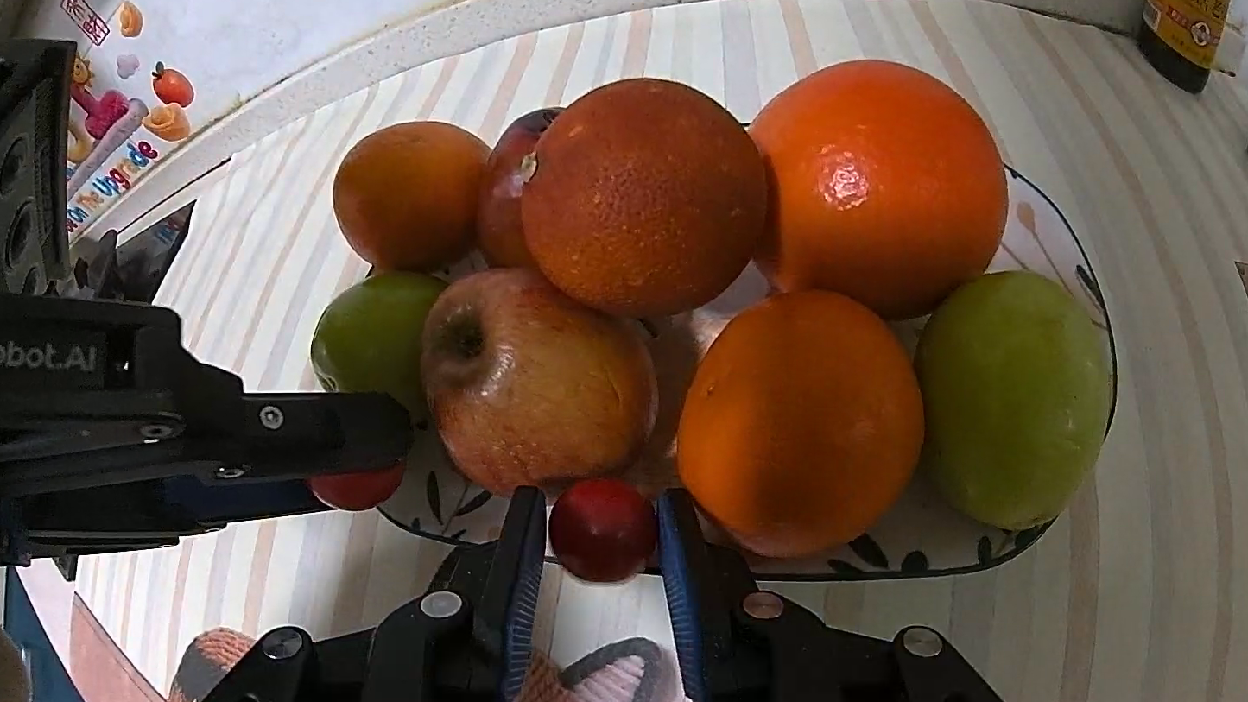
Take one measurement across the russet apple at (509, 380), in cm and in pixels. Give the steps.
Actual size: about 5.9 cm
Edges: (426, 398), (650, 350)
Size in pixels = sqrt((650 - 426)^2 + (398 - 350)^2) = 229 px
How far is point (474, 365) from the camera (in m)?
0.124
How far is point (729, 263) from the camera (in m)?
0.111
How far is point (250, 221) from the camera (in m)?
0.347
